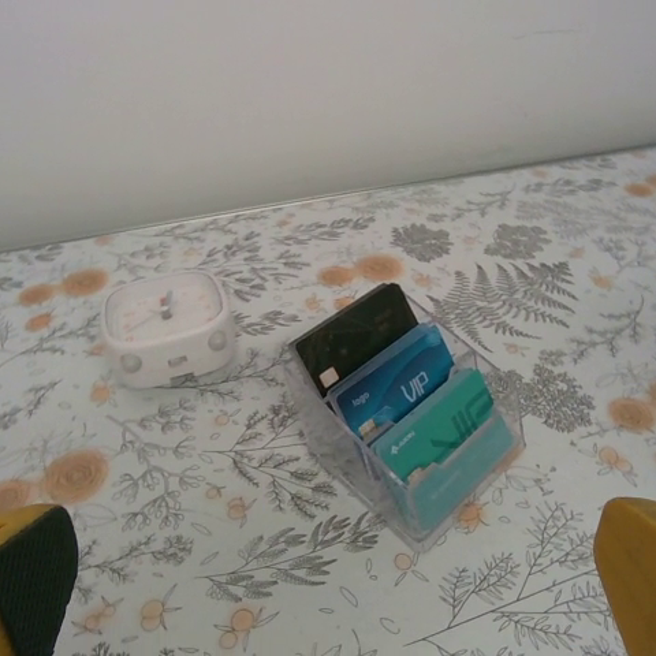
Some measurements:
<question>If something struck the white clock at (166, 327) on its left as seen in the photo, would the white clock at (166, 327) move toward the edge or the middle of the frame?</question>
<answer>the middle</answer>
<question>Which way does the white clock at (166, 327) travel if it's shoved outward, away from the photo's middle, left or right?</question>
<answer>left</answer>
